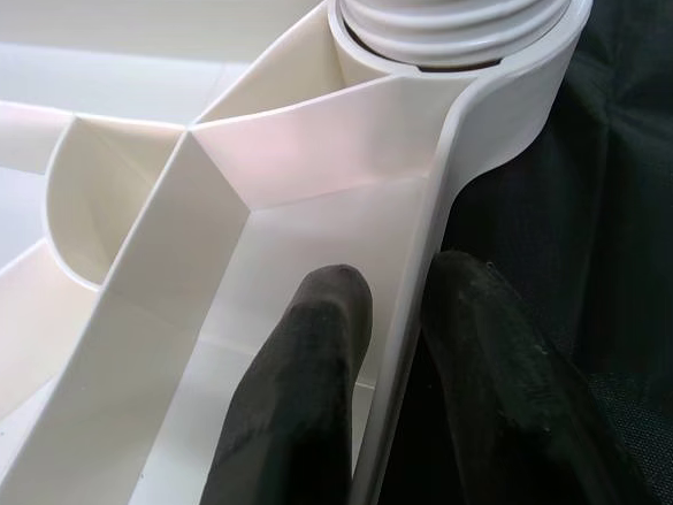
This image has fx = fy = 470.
How far from point (216, 106) is point (632, 217)? Report lengths in cm. Format: JSON -> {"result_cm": 11.4}
Estimate, in the real 3D scene, the distance from point (8, 131) to point (17, 420). Report lengths in cm. Format: JSON -> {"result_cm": 9.8}
If you measured from the camera, would point (184, 68) or point (632, 217) be closer? Format: JSON -> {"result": "point (632, 217)"}
